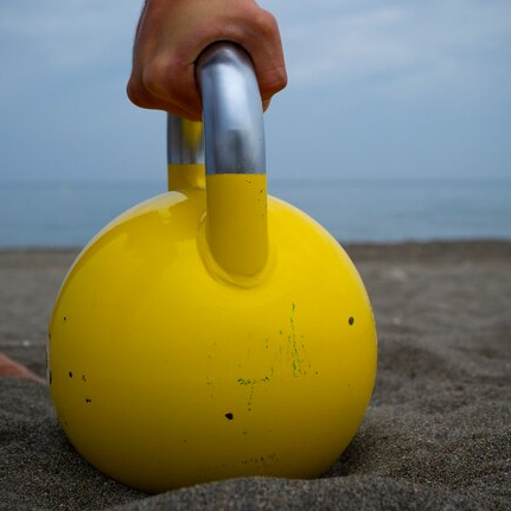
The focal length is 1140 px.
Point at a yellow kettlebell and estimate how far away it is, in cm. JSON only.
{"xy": [212, 317], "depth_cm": 67.6}
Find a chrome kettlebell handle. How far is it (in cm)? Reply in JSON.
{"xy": [227, 160], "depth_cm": 68.0}
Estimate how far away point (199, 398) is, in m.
0.67
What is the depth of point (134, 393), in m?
0.68
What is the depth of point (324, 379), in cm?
69.5
